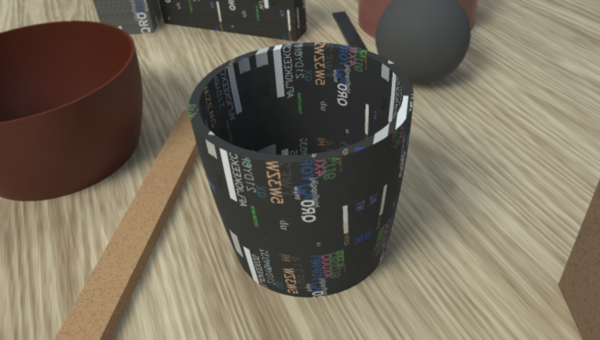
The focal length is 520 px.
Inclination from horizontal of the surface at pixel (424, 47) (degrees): 77
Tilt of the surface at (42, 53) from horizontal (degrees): 82
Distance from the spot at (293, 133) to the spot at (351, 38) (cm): 19.4
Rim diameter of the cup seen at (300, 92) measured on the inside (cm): 8.7
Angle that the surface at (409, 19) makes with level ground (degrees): 50
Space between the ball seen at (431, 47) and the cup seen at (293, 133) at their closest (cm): 10.1
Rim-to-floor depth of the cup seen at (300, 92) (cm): 8.4
